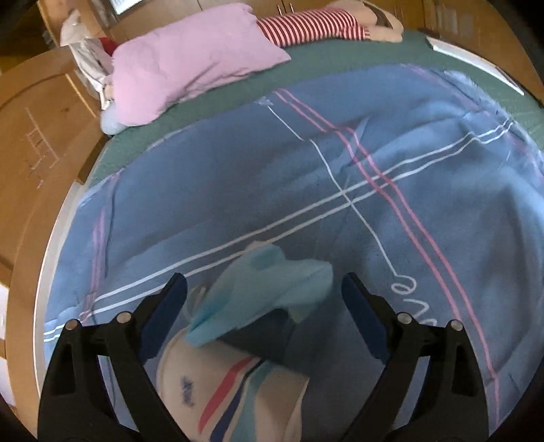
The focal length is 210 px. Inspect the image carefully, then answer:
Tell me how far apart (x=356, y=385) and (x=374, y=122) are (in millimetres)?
266

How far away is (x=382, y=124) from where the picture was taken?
0.672 ft

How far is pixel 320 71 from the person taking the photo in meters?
0.344

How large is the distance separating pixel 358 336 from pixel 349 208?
10.0cm

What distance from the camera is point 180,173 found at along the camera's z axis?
25.4cm

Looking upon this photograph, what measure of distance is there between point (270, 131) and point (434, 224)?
214 mm

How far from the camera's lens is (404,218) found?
0.469ft

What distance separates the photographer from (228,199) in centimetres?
20.3

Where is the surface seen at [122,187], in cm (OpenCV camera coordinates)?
(-24.0, -5.3, 29.4)

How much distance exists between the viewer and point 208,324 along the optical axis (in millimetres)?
95

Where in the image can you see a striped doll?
[312,26]

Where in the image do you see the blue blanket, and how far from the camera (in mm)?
(374, 211), 155 mm

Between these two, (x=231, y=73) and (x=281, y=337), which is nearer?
(x=281, y=337)

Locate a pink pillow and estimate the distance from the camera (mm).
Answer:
[190,61], 395 mm

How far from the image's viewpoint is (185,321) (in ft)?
0.472

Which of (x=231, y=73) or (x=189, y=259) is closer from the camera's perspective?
(x=189, y=259)

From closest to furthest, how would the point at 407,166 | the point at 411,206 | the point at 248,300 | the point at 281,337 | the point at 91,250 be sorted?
the point at 248,300, the point at 281,337, the point at 411,206, the point at 407,166, the point at 91,250

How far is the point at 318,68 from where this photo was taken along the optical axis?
1.177 feet

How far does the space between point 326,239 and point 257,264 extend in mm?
76

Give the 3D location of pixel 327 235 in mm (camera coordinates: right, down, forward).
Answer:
(49, 13, 156)

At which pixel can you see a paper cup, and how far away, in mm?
(234,391), 78 mm

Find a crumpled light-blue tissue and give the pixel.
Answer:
(288, 282)
